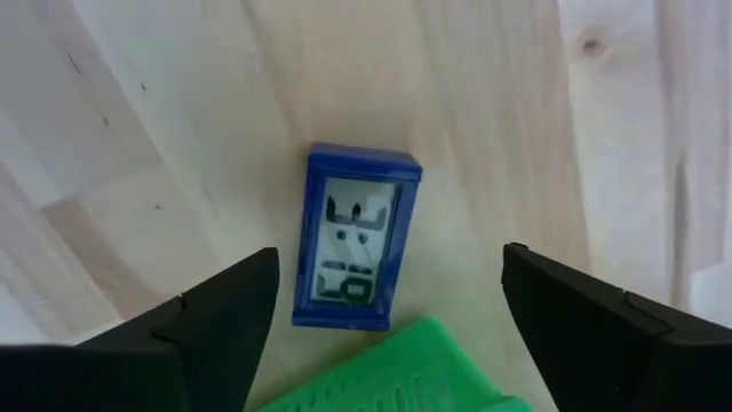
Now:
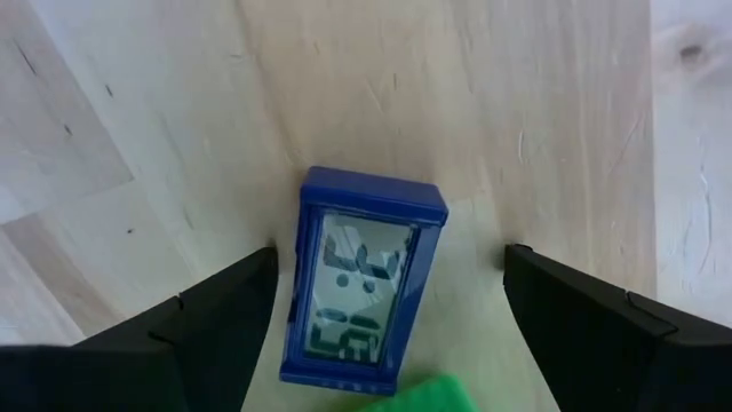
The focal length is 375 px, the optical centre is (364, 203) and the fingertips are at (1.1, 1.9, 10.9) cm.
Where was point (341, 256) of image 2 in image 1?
[340, 213]
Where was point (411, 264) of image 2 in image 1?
[396, 217]
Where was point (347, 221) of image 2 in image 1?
[344, 183]
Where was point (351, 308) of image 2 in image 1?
[349, 257]
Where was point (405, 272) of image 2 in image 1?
[391, 224]
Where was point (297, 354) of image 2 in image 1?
[306, 301]
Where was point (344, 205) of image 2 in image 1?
[343, 168]
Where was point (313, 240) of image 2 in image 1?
[318, 199]
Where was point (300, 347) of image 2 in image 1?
[308, 295]
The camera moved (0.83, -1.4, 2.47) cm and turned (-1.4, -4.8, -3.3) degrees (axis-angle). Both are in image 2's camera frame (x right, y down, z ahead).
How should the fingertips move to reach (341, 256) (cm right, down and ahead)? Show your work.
Same point in image 1: (340, 213)
Lens distortion: small
Without the rotation = (340, 213) rotated by (1.4, 4.8, 3.3) degrees = (371, 203)
Parallax in y = 203 - 256 = -53 px
Pixels from centre = 203 - 203 = 0 px
Depth = (focal length × move down - pixels from centre × move ahead) / parallax = (375 × (-1.4) - 0 × 2.47) / (-53) = (-525 - 0) / (-53) = -525 / (-53) = 9.9 cm
Right of the camera = (x - centre x) × depth / focal length = (341 - 364) × 9.9 / 375 = -0.6 cm
Down from the camera = (y - centre y) × depth / focal length = (256 - 203) × 9.9 / 375 = 1.4 cm
Offset = (right, down, depth) - fingertips = (-0.6, 1.4, 9.9) - (1.1, 1.9, 10.9) = (-1.7, -0.5, -1.0) cm
If I closed now, would that point be between the fingertips? yes
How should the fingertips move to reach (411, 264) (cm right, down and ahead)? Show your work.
Same point in image 1: (396, 217)
Lens distortion: small
Without the rotation = (396, 217) rotated by (1.4, 4.8, 3.3) degrees = (427, 211)
Parallax in y = 211 - 264 = -53 px
Pixels from centre = 211 - 203 = 8 px
Depth = (focal length × move down - pixels from centre × move ahead) / parallax = (375 × (-1.4) - 8 × 2.47) / (-53) = (-525 - 19.76) / (-53) = -544.76 / (-53) = 10.3 cm
Right of the camera = (x - centre x) × depth / focal length = (411 - 364) × 10.3 / 375 = 1.3 cm
Down from the camera = (y - centre y) × depth / focal length = (264 - 203) × 10.3 / 375 = 1.7 cm
Offset = (right, down, depth) - fingertips = (1.3, 1.7, 10.3) - (1.1, 1.9, 10.9) = (0.2, -0.2, -0.6) cm
If I closed now, would that point be between the fingertips? yes
